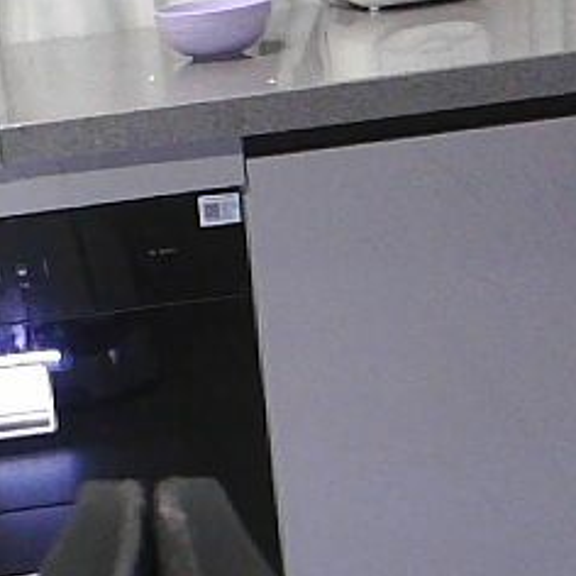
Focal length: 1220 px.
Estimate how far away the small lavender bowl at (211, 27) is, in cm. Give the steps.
Real span ≈ 11.7 cm
Edge pixels: (161, 35), (267, 20)
Span in pixels = √((267 − 161)² + (35 − 20)²) = 107 px
Distance = focal length × real span ÷ span in pixels = 1220 × 11.7 ÷ 107 = 133.4 cm
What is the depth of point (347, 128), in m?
1.154
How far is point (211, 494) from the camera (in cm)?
11.3
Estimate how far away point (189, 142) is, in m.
1.147
